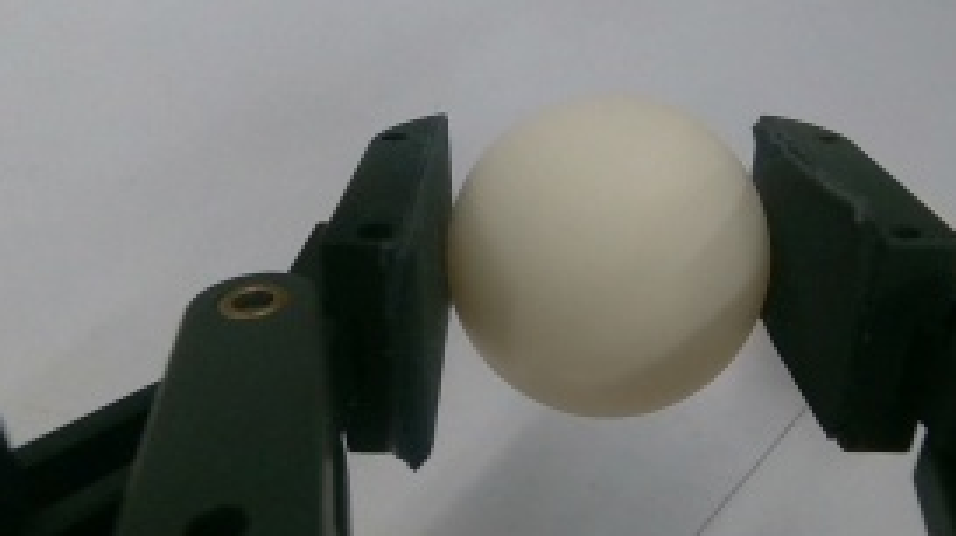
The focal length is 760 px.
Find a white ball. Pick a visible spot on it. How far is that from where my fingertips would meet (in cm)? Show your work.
Where the fingertips would meet: pixel (586, 212), depth ≈ 10.8 cm
White ball: pixel (607, 253), depth ≈ 9.3 cm
Forward = object depth − fingertip depth = 9.3 − 10.8 = -1.5 cm
Right of the fingertips ≈ 0.2 cm
Down from the fingertips ≈ 0.6 cm
Straight-line distance = √(forward² + right² + down²) = √((-1.5)² + 0.2² + 0.6²) = 1.6 cm
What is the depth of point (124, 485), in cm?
7.0
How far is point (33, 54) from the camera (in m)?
0.20
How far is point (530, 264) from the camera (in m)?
0.10
